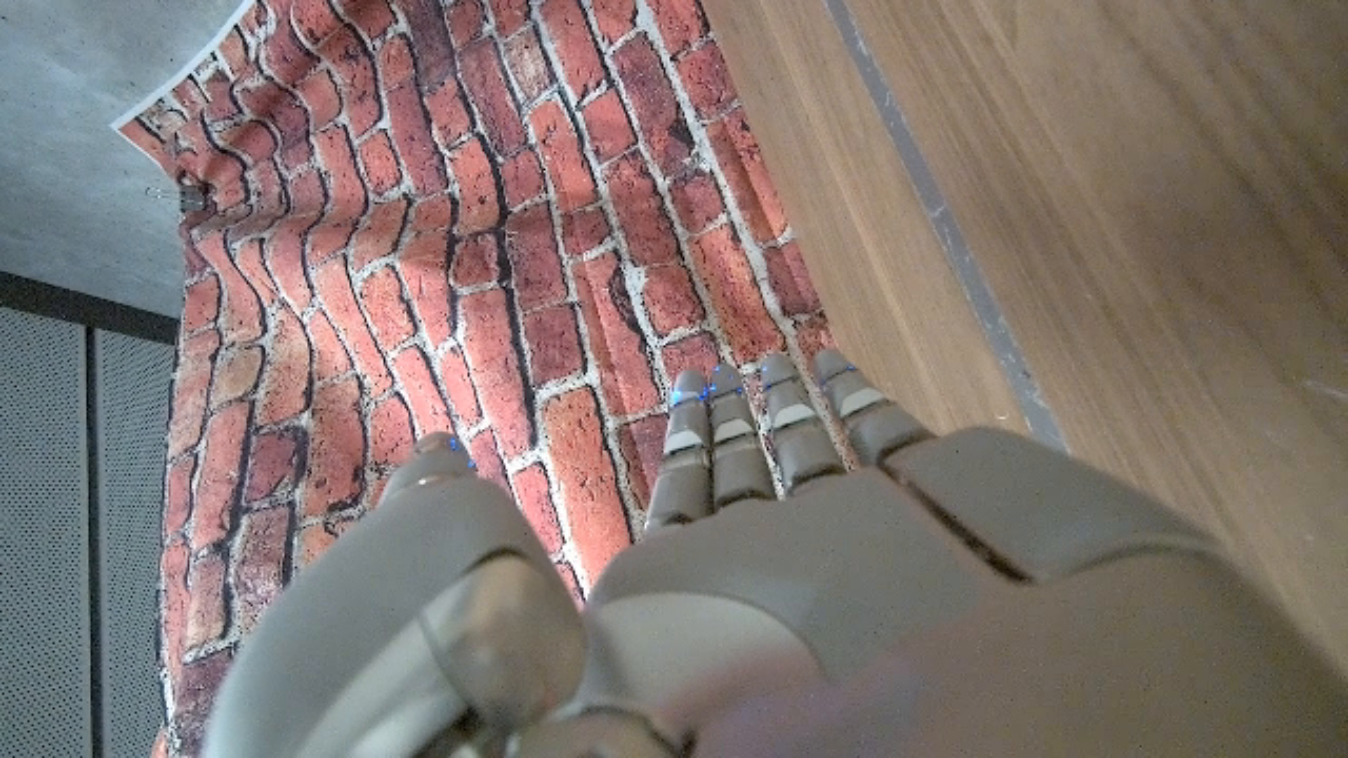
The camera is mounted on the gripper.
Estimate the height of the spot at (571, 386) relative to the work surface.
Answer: about 27.4 centimetres
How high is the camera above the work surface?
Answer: about 12.6 centimetres
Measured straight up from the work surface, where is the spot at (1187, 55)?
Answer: about 0.0 centimetres
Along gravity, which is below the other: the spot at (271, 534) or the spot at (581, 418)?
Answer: the spot at (581, 418)
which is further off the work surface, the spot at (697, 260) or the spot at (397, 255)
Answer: the spot at (397, 255)
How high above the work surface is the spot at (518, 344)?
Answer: about 31.9 centimetres
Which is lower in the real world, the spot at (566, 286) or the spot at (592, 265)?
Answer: the spot at (592, 265)
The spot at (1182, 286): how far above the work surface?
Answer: about 0.0 centimetres
